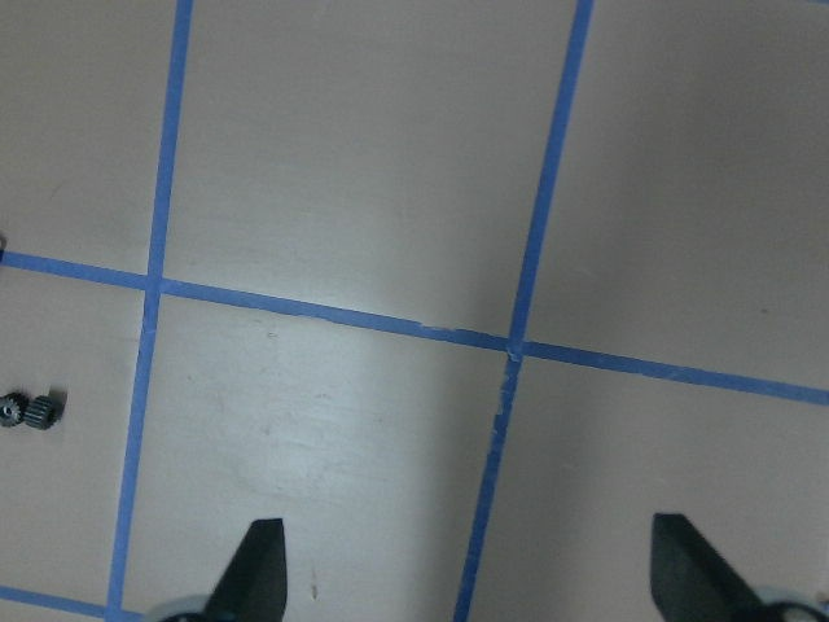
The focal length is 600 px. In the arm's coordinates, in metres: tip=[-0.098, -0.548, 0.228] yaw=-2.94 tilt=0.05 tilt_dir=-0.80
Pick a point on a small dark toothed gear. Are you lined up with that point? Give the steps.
Small dark toothed gear: at (44, 411)
Going straight down, the gripper lands at: (448, 373)
Gap right in the image ≈ -0.266 m
Gap up in the image ≈ -0.018 m
Image right, in the arm's axes = (cos(yaw), sin(yaw)) = (cos(-2.94), sin(-2.94)) = (-0.980, -0.200)
Image up, in the arm's axes = (-sin(yaw), cos(yaw)) = (0.200, -0.980)
Move = gap right × image right + gap up × image up = -0.266 × (-0.980, -0.200) + (-0.018) × (0.200, -0.980) = (0.257, 0.071) m
New position = tip + move = (-0.098, -0.548) + (0.257, 0.071) = (0.159, -0.477) m
Length of the move = √(0.257² + 0.071²) = 0.267 m
Lined up (within 0.02 m)? 0.267 ≥ 0.02, so no
